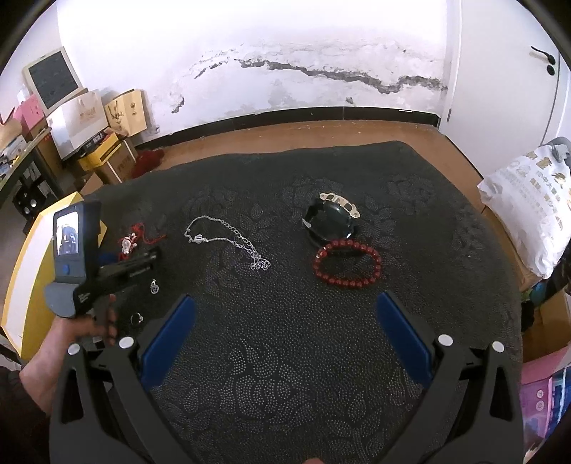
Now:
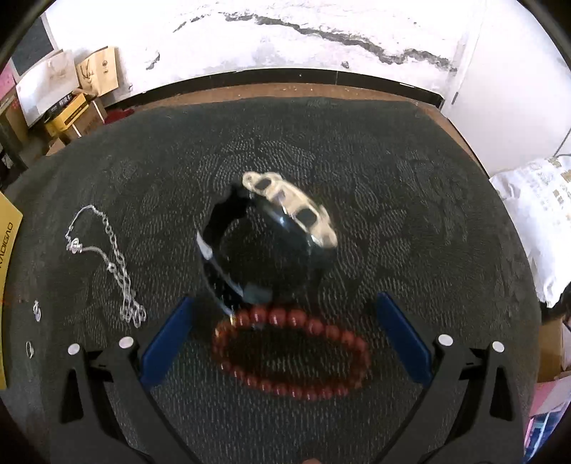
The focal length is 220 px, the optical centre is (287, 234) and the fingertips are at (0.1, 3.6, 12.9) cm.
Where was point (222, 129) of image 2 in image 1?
[288, 172]
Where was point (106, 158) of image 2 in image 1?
[204, 188]
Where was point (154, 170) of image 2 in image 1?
[251, 195]
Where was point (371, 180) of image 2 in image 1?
[372, 194]
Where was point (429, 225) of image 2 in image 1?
[406, 213]
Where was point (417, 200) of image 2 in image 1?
[399, 202]
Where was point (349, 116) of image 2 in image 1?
[357, 160]
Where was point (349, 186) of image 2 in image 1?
[361, 198]
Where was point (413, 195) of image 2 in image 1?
[396, 199]
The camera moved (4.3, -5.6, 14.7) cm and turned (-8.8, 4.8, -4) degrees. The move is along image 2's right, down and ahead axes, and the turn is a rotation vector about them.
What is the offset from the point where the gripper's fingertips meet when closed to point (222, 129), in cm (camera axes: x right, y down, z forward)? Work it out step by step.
Match in image 1: (288, 172)
Lens distortion: too large to triangulate
Depth by eye ~ 18.6 cm
Right of the camera ~ -6.2 cm
Down from the camera ~ -9.9 cm
From the fingertips = (right, down, depth) - fingertips = (-6.2, -9.9, 18.6) - (0.1, 3.6, 12.9) = (-6.3, -13.5, 5.7) cm
Is that point where the fingertips would close? no
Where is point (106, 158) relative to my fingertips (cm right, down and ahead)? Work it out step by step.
Match in image 1: (204, 188)
Lens distortion: too large to triangulate
Depth by eye ~ 17.9 cm
Right of the camera ~ -21.1 cm
Down from the camera ~ -8.8 cm
From the fingertips = (right, down, depth) - fingertips = (-21.1, -8.8, 17.9) - (0.1, 3.6, 12.9) = (-21.2, -12.4, 5.0) cm
Is that point where the fingertips would close? no
